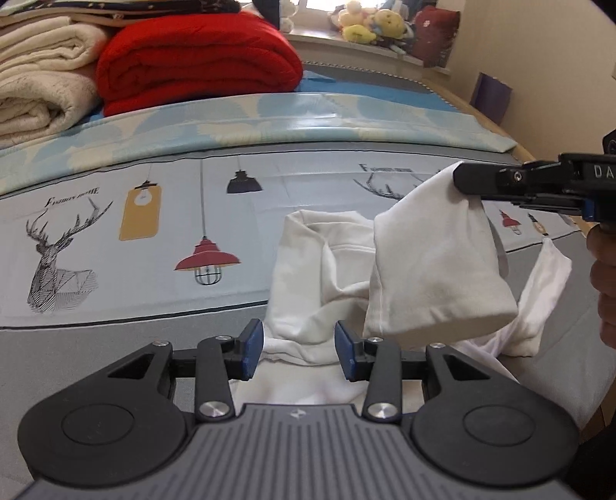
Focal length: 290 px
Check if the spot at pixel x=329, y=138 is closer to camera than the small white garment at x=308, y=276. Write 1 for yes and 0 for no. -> 0
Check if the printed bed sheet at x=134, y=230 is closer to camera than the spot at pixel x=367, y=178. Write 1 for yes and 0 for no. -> 1
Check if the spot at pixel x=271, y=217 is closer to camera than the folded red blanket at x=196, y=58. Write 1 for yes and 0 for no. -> 1
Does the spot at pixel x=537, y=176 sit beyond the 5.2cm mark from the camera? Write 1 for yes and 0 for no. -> 1
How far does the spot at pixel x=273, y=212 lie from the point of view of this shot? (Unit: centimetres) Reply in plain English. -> The spot at pixel x=273, y=212 sits 42.0cm from the camera.
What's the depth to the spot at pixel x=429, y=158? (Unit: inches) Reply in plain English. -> Along the camera's viewing axis, the spot at pixel x=429, y=158 is 24.7in out.
